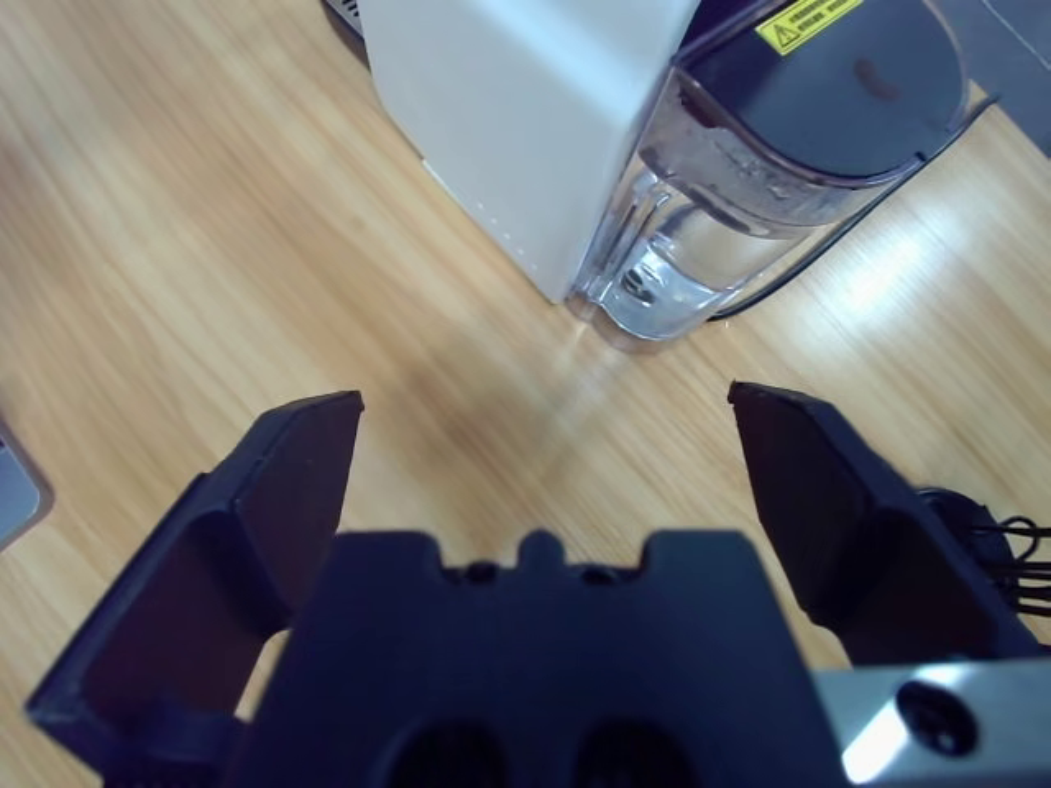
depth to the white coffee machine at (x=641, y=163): 7 inches
